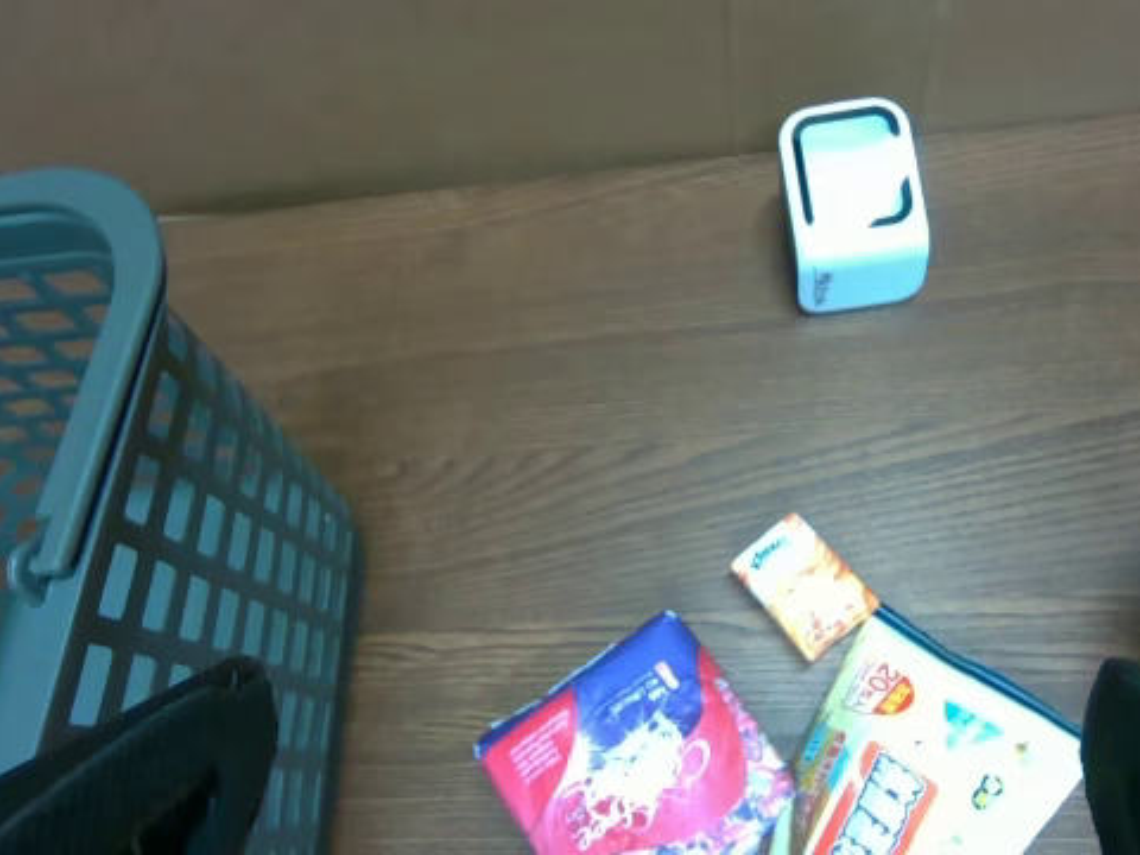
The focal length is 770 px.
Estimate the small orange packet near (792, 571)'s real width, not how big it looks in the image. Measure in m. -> 0.052m
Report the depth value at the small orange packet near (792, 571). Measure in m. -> 0.461m
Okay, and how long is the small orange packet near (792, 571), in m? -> 0.074m
